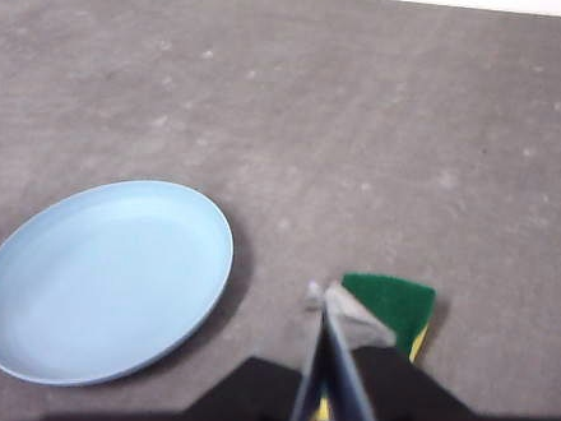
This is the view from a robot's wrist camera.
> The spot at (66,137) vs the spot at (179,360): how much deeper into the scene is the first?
21.9 centimetres
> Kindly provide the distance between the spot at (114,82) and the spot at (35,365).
39.2 centimetres
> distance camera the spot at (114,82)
71.9 centimetres
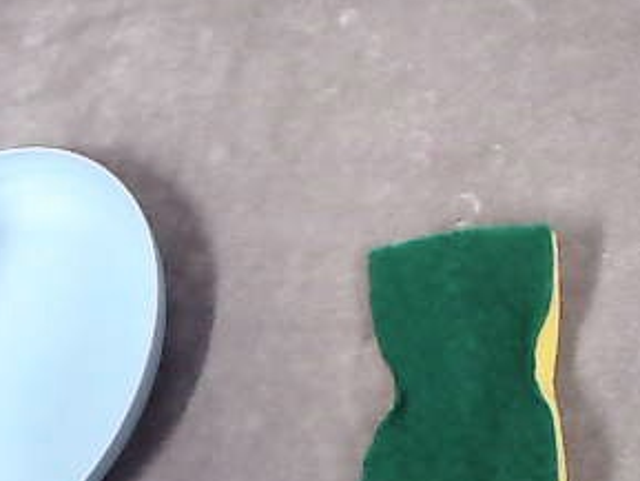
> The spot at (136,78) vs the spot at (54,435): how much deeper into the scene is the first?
8.6 centimetres
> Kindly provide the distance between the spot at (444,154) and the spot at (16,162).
20.4 centimetres
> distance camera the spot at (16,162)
48.0 centimetres
